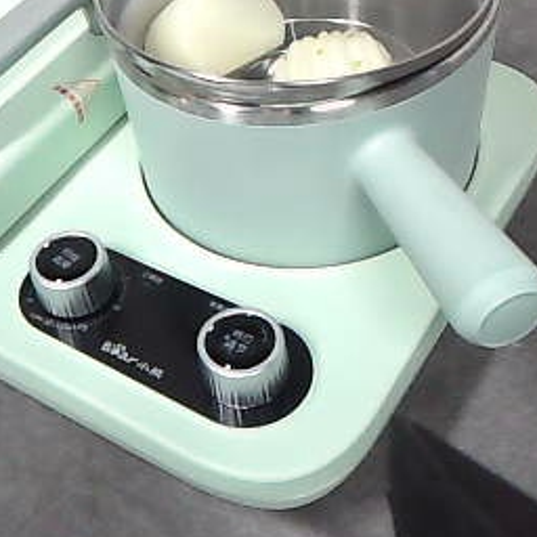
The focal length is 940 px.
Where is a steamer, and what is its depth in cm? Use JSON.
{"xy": [296, 166], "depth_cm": 35.2}
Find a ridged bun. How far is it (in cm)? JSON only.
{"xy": [330, 55], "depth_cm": 38.9}
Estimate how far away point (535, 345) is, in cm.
41.4
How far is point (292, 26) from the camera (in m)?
0.404
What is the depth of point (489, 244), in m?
0.300
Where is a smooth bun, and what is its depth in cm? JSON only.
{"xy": [210, 22], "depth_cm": 40.5}
